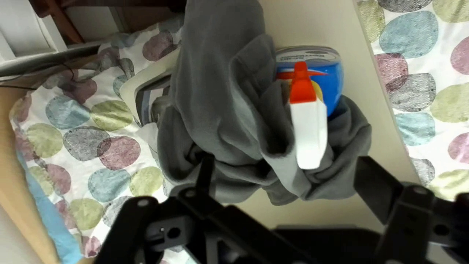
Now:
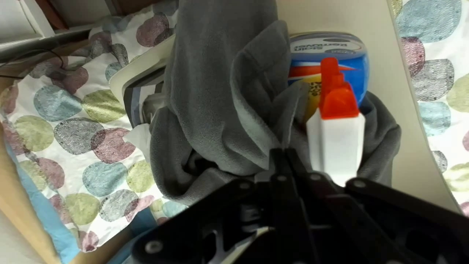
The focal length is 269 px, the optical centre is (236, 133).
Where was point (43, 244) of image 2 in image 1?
[46, 249]
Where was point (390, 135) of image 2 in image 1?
[361, 132]
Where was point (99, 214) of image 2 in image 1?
[102, 219]
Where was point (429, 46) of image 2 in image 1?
[411, 61]
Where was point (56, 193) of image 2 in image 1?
[62, 198]
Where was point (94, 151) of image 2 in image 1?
[100, 158]
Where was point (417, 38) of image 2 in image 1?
[400, 54]
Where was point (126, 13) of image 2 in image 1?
[133, 30]
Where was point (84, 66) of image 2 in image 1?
[93, 79]
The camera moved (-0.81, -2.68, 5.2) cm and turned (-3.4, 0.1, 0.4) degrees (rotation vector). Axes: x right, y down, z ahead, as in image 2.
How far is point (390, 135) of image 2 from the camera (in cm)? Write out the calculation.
Same point in image 1: (361, 132)
Lens distortion: small
Corrected for the turn = (361, 132) rotated by (3.4, -0.1, -0.4) degrees = (361, 115)
Disparity in x = 361 - 390 = -29 px
Pixels from centre = 361 - 236 = 125 px
Depth = (focal length · move right - pixels from centre · move ahead) / disparity = (269 · (-0.81) - 125 · 5.2) / (-29) = (-217.89 - 650) / (-29) = -867.89 / (-29) = 29.9 cm
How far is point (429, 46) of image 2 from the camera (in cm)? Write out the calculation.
Same point in image 1: (411, 61)
Lens distortion: small
Corrected for the turn = (411, 61) rotated by (3.4, -0.1, -0.4) degrees = (413, 42)
Disparity in x = 413 - 429 = -16 px
Pixels from centre = 413 - 236 = 177 px
Depth = (focal length · move right - pixels from centre · move ahead) / disparity = (269 · (-0.81) - 177 · 5.2) / (-16) = (-217.89 - 920.4) / (-16) = -1138.29 / (-16) = 71.1 cm
